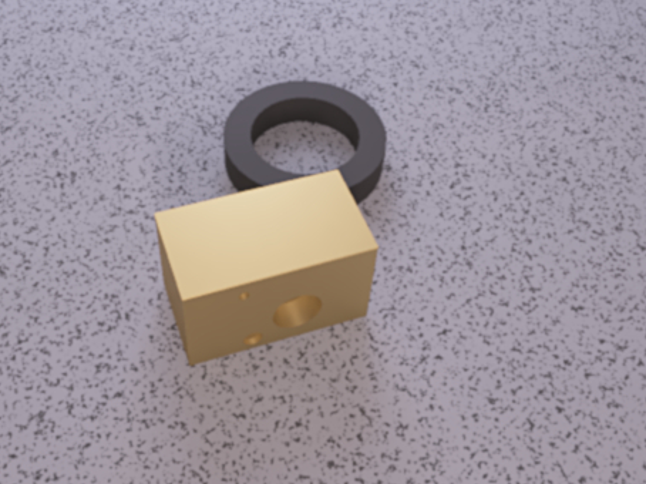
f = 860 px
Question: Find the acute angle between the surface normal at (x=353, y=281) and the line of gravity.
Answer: 90 degrees

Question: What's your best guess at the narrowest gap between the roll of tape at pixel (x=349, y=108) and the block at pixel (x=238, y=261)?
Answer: 2.0 cm

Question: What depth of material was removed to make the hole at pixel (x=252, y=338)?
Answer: 0.4 cm

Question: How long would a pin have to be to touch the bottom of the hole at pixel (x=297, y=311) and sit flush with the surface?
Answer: 1.7 cm

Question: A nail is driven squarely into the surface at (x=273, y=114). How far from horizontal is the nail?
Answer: 0 degrees

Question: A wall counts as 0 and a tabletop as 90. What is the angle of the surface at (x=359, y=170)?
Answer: 89 degrees

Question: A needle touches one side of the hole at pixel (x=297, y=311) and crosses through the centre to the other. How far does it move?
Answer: 3.0 cm

